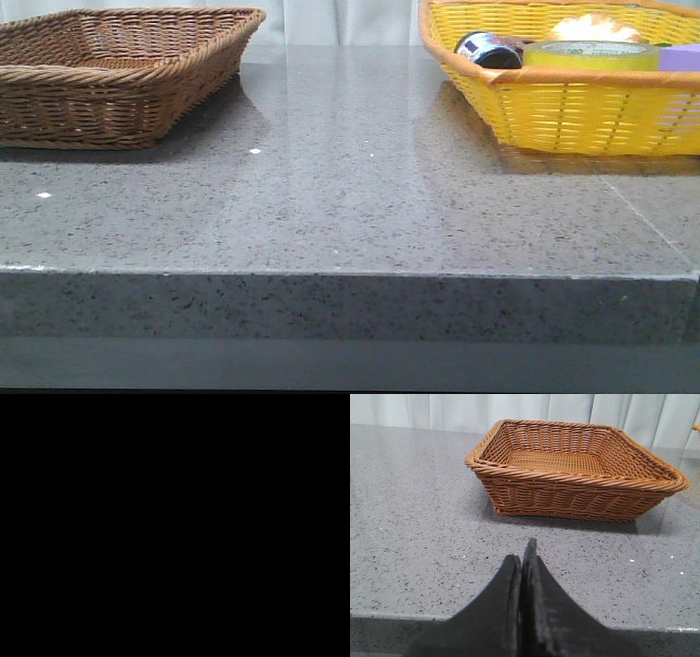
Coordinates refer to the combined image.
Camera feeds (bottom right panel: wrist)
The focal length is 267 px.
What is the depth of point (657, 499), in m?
0.285
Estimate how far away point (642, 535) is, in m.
0.304
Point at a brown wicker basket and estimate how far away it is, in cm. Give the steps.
Pixel: (574, 487)
Endpoints: (465, 464), (686, 477)
Span in the image = √((686 − 465)² + (477 − 464)²) = 221 px
Physical span ≈ 23.4 cm
Distance from the camera = focal length × physical span ÷ span in the image = 267 × 23.4 ÷ 221 = 28.3 cm
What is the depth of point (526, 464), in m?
0.477
